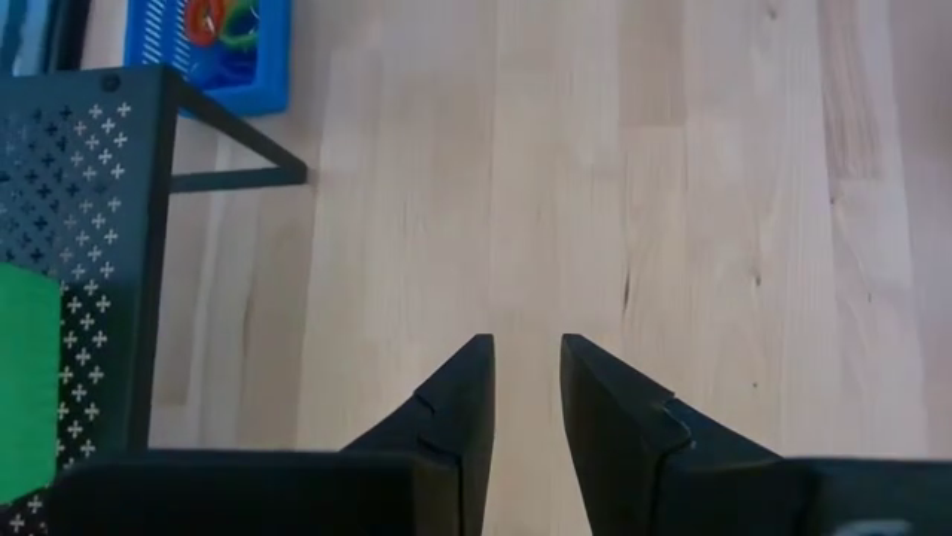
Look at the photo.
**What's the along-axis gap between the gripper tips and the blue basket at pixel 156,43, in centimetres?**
32.2 centimetres

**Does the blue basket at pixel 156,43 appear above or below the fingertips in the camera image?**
above

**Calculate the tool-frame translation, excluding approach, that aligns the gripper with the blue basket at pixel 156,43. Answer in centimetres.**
left: 27.0 centimetres and up: 9.7 centimetres

